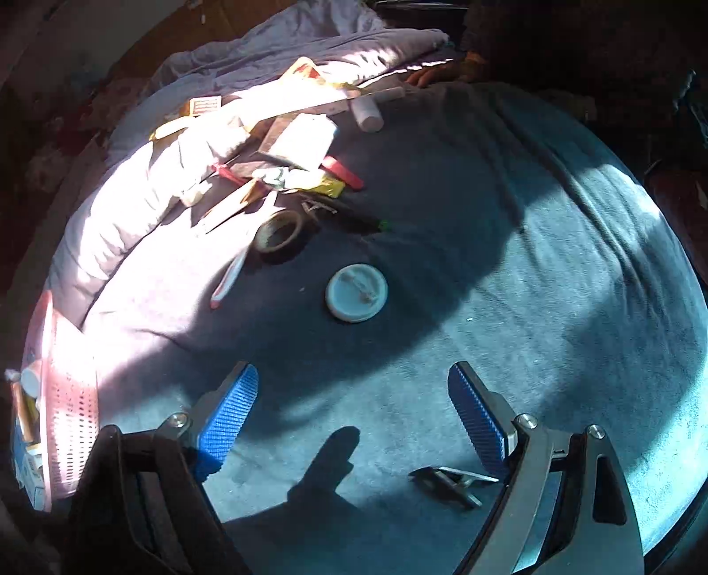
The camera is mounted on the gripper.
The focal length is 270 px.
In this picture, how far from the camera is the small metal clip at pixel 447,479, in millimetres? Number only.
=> 129
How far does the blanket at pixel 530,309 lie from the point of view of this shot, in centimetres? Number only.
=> 16.0
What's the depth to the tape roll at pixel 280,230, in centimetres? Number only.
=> 24.7
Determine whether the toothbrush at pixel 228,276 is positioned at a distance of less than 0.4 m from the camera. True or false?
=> true
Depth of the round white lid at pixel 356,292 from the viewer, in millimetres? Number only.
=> 194
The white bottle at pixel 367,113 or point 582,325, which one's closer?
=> point 582,325
